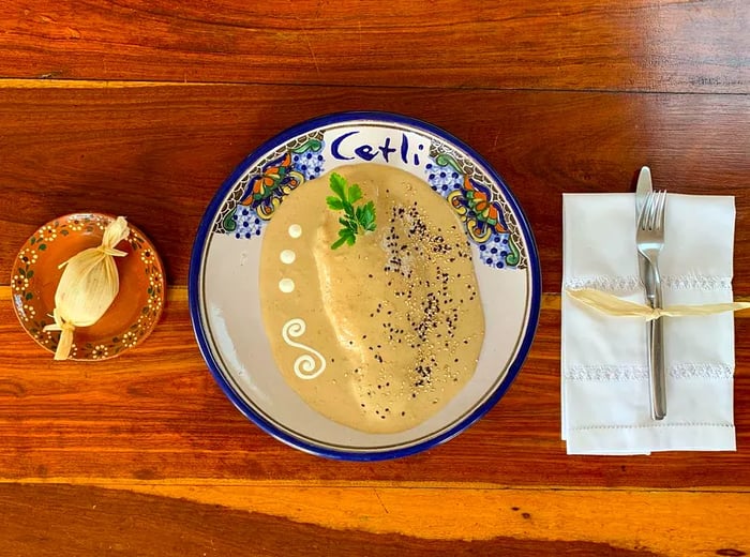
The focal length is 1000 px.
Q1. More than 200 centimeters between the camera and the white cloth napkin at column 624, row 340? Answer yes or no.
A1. no

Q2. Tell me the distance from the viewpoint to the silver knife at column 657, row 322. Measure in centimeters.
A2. I'd estimate 87.3 centimeters.

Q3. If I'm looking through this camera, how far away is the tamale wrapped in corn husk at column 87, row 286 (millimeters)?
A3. I'd say 851 millimeters.

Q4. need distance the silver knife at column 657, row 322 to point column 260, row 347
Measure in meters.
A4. That's roughly 0.351 meters.

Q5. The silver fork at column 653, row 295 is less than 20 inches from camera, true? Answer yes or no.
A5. no

